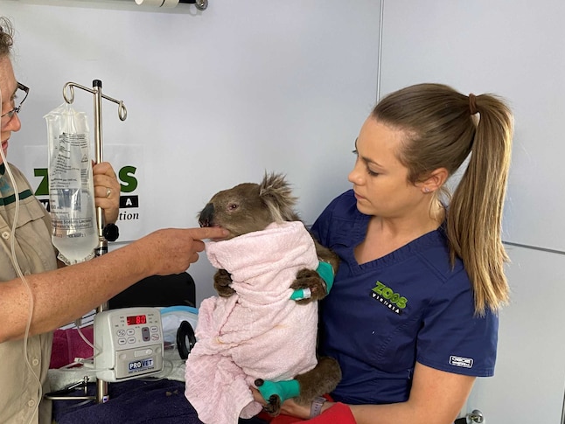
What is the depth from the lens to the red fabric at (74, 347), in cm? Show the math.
Edge pixels: (51, 350), (93, 350)
Actual size across the line of sight ≈ 14.8 cm
Size in the image = 93 - 51 = 42 px
Focal length ≈ 520 px
Depth = focal length × actual size / size in the image = 520 × 14.8 / 42 = 183.2 cm
